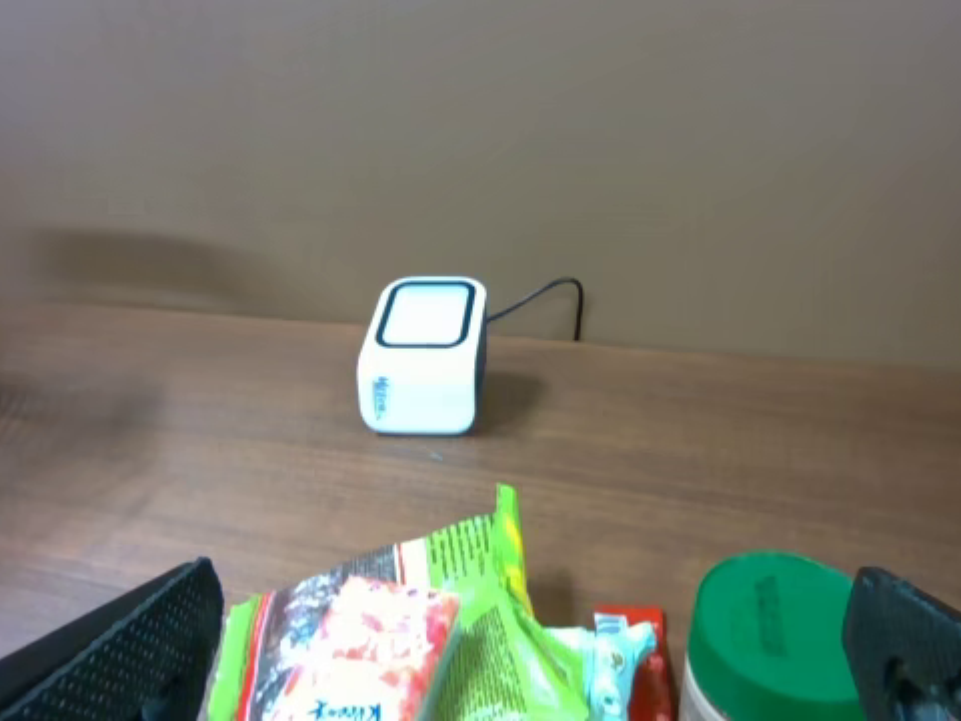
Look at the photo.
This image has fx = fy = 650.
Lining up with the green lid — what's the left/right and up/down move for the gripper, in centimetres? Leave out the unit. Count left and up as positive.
[-7.7, -10.5]
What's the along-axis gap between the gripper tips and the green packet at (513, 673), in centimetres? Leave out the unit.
10.3
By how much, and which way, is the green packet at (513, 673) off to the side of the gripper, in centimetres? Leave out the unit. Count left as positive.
0.8
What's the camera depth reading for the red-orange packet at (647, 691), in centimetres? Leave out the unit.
26.9
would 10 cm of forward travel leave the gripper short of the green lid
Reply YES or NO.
NO
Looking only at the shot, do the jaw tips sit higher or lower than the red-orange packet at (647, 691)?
higher
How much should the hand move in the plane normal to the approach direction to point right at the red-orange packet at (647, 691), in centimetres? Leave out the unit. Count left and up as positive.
[-4.7, -16.7]
